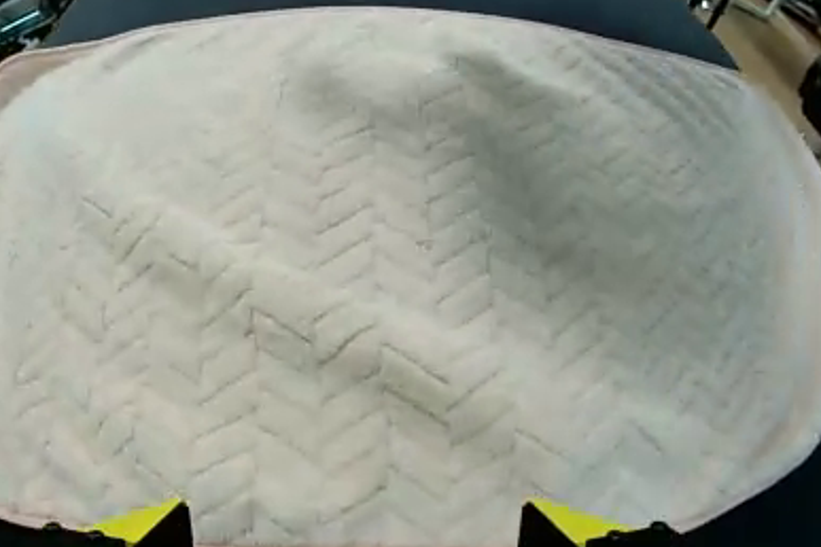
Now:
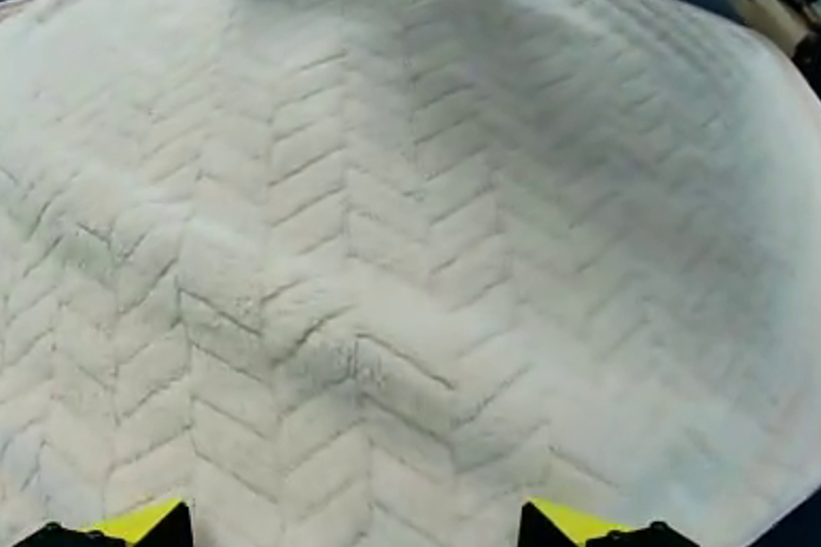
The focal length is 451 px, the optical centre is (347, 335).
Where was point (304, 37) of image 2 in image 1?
[341, 108]
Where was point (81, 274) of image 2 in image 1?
[170, 293]
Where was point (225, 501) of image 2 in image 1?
[279, 462]
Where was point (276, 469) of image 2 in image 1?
[320, 439]
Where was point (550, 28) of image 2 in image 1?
[542, 94]
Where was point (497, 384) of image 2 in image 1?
[480, 383]
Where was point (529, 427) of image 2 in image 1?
[504, 414]
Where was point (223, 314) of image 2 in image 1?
[285, 328]
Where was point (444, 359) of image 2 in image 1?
[442, 363]
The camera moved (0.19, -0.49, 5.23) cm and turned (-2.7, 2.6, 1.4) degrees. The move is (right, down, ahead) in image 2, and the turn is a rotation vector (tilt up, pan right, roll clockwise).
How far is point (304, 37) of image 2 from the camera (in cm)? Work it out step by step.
In image 1: (341, 108)
Lens distortion: too large to triangulate
Depth ≈ 15.8 cm
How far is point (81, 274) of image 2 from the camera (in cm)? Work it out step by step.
In image 1: (170, 293)
Lens distortion: too large to triangulate
Depth ≈ 13.2 cm
